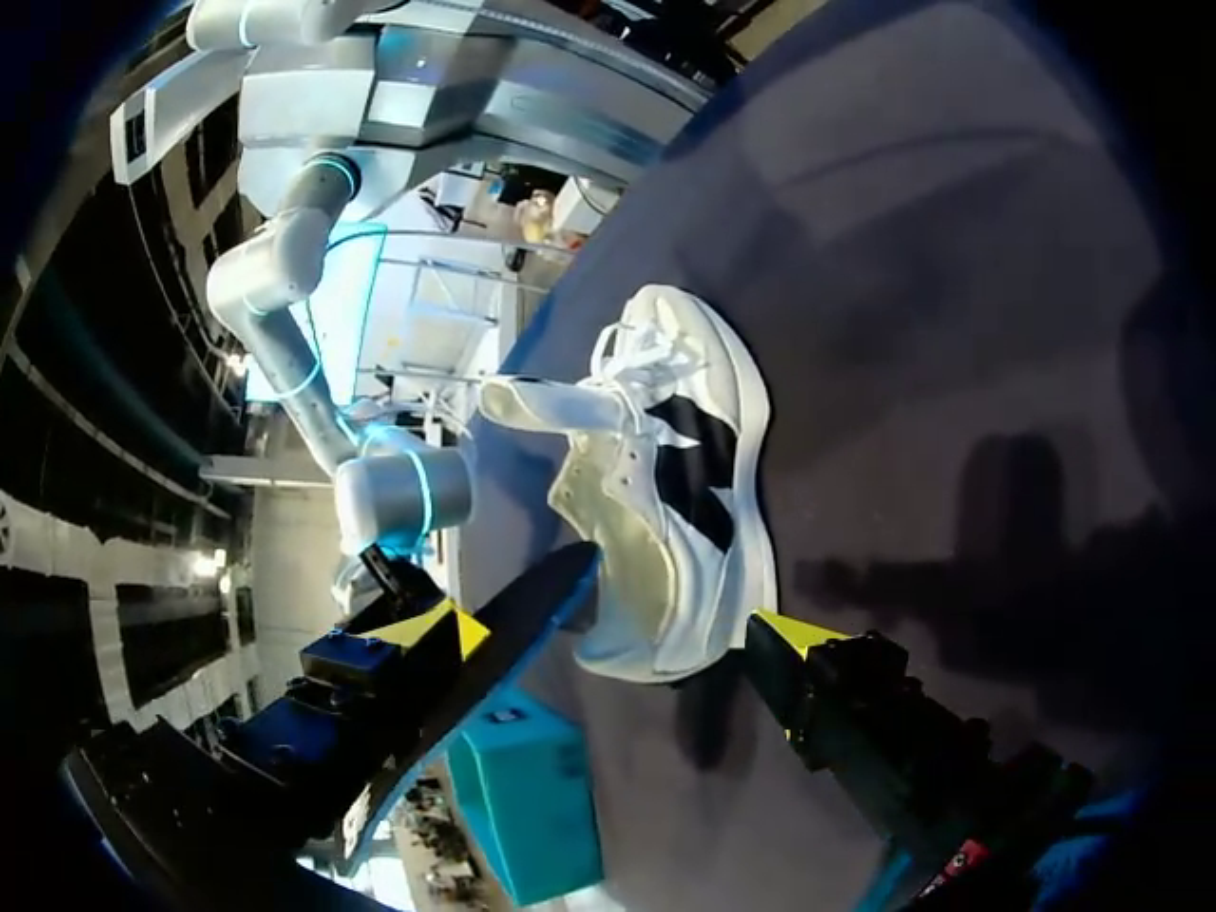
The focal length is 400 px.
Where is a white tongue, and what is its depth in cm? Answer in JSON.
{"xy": [546, 407], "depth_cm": 19.8}
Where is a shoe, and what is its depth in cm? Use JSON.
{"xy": [665, 426], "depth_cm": 23.7}
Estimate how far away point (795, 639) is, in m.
0.078
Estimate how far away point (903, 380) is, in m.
0.171
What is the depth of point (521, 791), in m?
0.358
